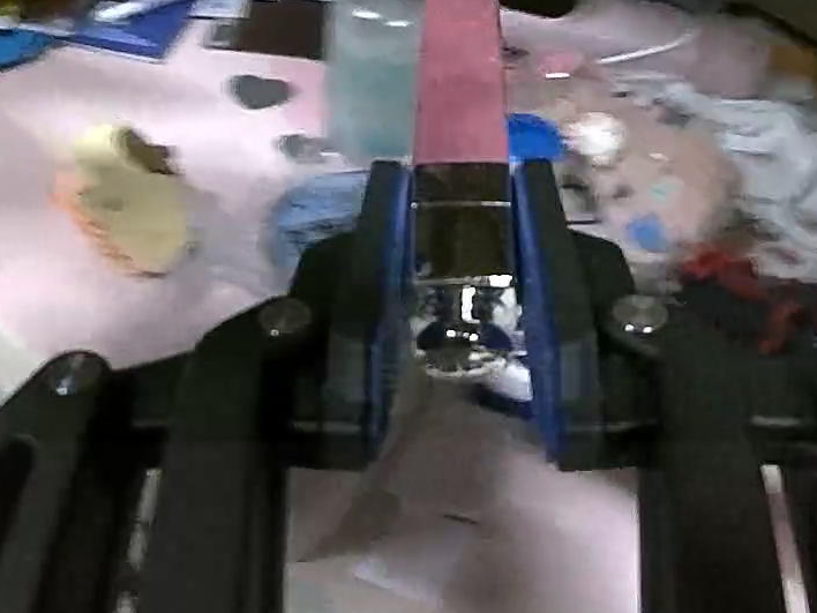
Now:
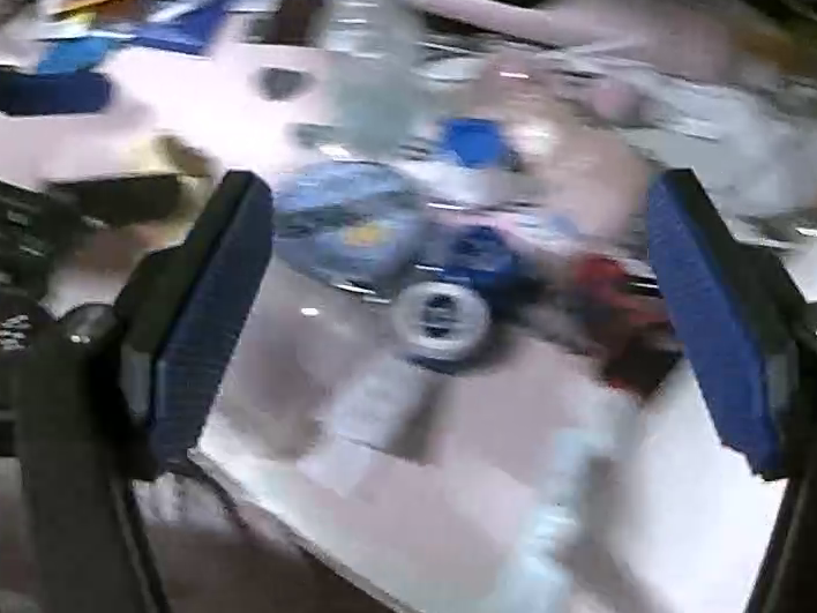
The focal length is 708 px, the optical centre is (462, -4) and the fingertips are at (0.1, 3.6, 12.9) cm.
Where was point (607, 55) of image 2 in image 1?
[641, 66]
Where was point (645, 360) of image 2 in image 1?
out of view
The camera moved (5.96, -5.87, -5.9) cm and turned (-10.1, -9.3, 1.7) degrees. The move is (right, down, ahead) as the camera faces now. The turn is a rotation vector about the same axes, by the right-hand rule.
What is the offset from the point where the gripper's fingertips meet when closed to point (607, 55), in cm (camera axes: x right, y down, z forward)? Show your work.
In image 1: (641, 66)
Lens distortion: small
Without the rotation = (641, 66) rotated by (10.1, 9.3, -1.7) degrees = (770, -66)
Shift in x = 770 − 607 = 163 px
Pixels from centre = 770 − 462 = 308 px
Depth = (focal length × move right − pixels from centre × move ahead) ÷ shift = (708 × 5.96 − 308 × (-5.9)) ÷ 163 = (4219.68 − (-1817.2)) ÷ 163 = 6036.88 ÷ 163 = 37.0 cm
Right of the camera ≈ 7.8 cm
Down from the camera ≈ 3.2 cm
Offset = (right, down, depth) − fingertips = (7.8, 3.2, 37.0) − (0.1, 3.6, 12.9) = (7.7, -0.4, 24.1) cm
Would closing now pinch that exact spot? no
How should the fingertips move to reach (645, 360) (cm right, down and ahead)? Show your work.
In image 1: out of view, so can't triangulate
Depth by eye ≈ 21.4 cm
Right of the camera ≈ 6.3 cm
Down from the camera ≈ 12.5 cm
Offset = (right, down, depth) − fingertips = (6.3, 12.5, 21.4) − (0.1, 3.6, 12.9) = (6.2, 8.9, 8.5) cm
Would closing now pinch that exact spot? no
